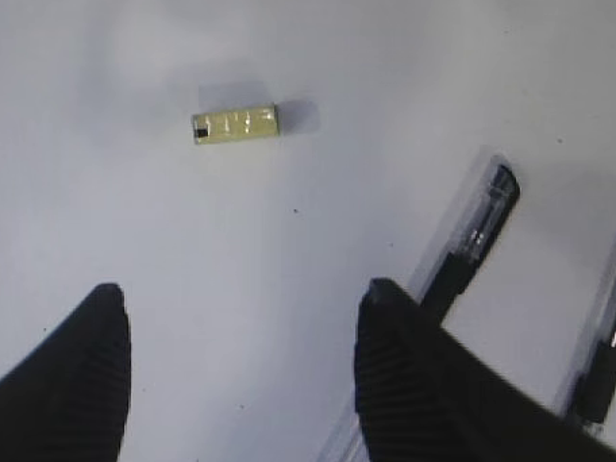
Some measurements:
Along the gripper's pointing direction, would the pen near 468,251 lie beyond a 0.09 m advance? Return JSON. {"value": true}
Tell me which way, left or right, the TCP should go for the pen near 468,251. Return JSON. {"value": "right"}
